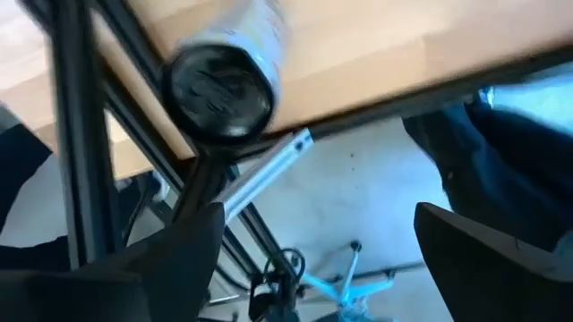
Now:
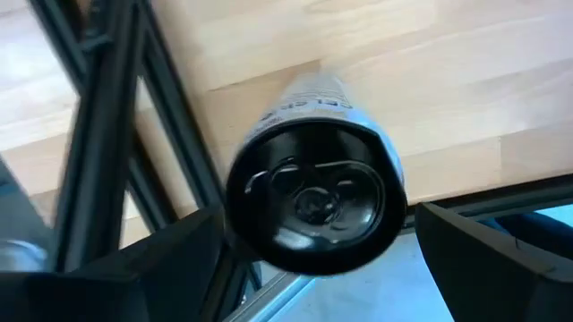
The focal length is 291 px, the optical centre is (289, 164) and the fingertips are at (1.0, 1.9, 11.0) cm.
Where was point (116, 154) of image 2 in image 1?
[91, 82]
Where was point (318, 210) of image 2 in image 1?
[224, 106]
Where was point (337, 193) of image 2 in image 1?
[232, 93]
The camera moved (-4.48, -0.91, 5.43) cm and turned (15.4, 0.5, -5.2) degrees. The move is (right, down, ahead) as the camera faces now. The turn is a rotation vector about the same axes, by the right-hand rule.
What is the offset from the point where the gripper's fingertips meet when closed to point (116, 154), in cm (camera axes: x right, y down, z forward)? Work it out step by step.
Match in image 1: (91, 82)
Lens distortion: small, but the shift is too small to rely on once the turn is undone
Estimated depth ≈ 15.1 cm
Right of the camera = (x - centre x) * depth / focal length = (116 - 289) * 15.1 / 291 = -9.0 cm
Down from the camera = (y - centre y) * depth / focal length = (154 - 164) * 15.1 / 291 = -0.5 cm
Offset = (right, down, depth) - fingertips = (-9.0, -0.5, 15.1) - (1.0, 1.9, 11.0) = (-10.0, -2.4, 4.1) cm
Between the fingers? no
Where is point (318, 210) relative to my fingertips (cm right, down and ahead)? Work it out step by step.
Match in image 1: (224, 106)
Lens distortion: small
Corrected for the turn = (224, 106) rotated by (-15.4, -0.5, 5.2) degrees = (225, 179)
Disparity in x = 225 - 318 = -93 px
Pixels from centre = 225 - 289 = -64 px
Depth = (focal length * move right - pixels from centre * move ahead) / disparity = (291 * (-4.48) - (-64) * 5.43) / (-93) = (-1303.68 - (-347.52)) / (-93) = -956.16 / (-93) = 10.3 cm
Right of the camera = (x - centre x) * depth / focal length = (318 - 289) * 10.3 / 291 = 1.0 cm
Down from the camera = (y - centre y) * depth / focal length = (210 - 164) * 10.3 / 291 = 1.6 cm
Offset = (right, down, depth) - fingertips = (1.0, 1.6, 10.3) - (1.0, 1.9, 11.0) = (0.0, -0.3, -0.7) cm
Between the fingers? yes
